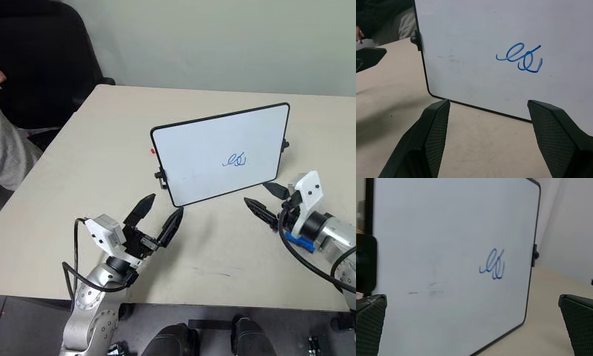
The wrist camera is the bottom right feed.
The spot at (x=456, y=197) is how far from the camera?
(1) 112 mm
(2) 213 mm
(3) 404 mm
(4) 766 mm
(2)
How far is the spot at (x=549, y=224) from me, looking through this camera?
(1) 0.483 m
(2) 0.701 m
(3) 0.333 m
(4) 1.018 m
(4)
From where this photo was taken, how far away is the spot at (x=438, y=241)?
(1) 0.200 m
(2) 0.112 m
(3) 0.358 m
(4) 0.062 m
(1)
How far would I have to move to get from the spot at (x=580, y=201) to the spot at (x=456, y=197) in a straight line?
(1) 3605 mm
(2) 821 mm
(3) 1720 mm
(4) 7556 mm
(2)
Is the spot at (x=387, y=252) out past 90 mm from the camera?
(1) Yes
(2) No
(1)
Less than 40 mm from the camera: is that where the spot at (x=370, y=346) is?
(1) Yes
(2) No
(2)
